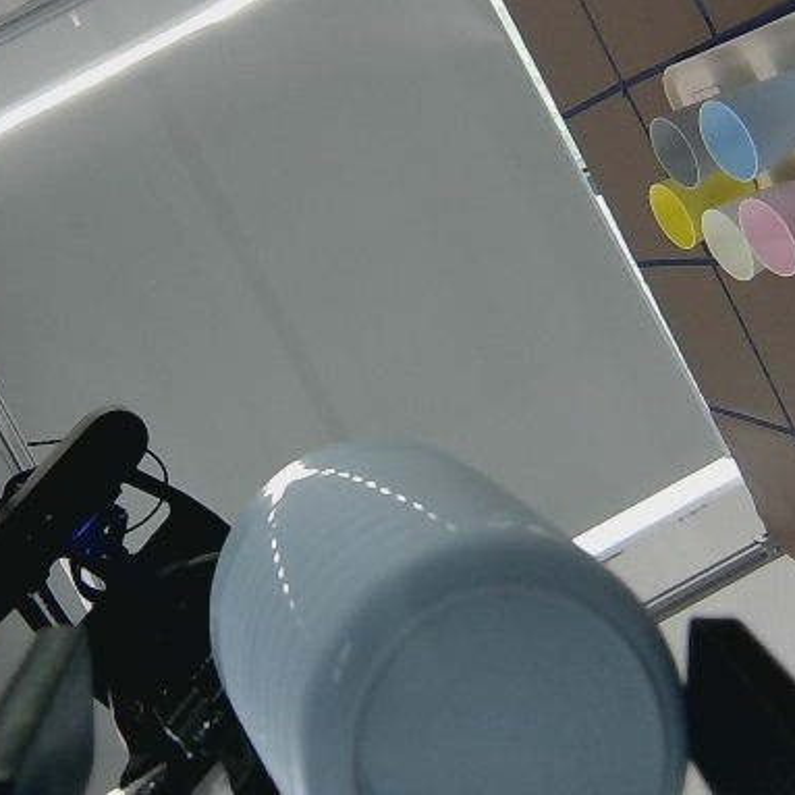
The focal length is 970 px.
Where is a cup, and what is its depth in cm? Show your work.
Pixel: (758, 121)
Edges: (751, 86), (785, 155)
Size in the image = sqrt((785 - 751)**2 + (155 - 86)**2) = 77 px
Physical size ~ 6.4 cm
Distance = focal length * physical size / size in the image = 970 * 6.4 / 77 = 80.6 cm
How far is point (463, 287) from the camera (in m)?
2.552
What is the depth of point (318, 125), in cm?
250.2
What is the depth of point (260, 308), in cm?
254.9
